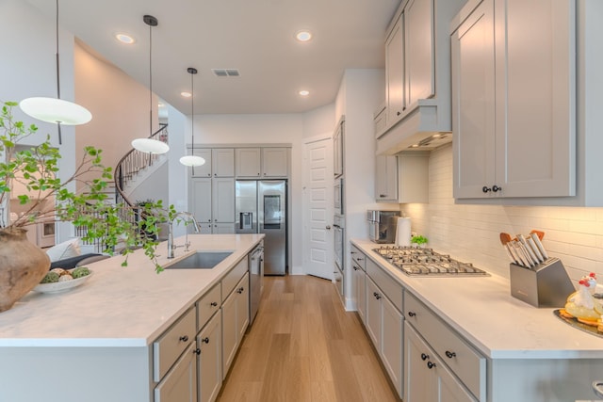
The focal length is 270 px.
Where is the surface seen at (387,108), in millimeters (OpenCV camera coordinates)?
(823, -882, 2621)

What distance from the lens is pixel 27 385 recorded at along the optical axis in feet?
3.37

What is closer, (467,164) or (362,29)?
(467,164)

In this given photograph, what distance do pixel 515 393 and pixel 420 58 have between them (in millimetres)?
1920

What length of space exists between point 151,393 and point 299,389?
4.44 ft

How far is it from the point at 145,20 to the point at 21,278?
248cm

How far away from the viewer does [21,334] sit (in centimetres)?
98

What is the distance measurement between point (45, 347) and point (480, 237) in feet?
7.98

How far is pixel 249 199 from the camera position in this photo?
530 centimetres

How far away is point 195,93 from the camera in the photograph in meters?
4.37

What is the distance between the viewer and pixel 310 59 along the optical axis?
131 inches

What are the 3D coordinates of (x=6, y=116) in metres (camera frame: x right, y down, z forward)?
(-1.20, -0.34, 1.11)

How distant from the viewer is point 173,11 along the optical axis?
2467 mm

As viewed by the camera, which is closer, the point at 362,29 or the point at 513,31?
the point at 513,31

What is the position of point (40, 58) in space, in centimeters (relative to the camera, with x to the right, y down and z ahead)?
(-421, -230, 443)

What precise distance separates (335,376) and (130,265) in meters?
1.82

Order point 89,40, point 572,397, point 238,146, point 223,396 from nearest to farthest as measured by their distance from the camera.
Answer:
point 572,397
point 223,396
point 89,40
point 238,146

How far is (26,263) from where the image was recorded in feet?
3.87

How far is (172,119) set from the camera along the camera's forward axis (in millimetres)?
5543

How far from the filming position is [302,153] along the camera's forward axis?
534 cm

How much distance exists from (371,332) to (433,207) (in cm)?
132

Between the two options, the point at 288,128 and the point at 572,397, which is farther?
the point at 288,128

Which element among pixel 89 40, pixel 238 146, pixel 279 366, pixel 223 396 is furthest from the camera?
pixel 238 146
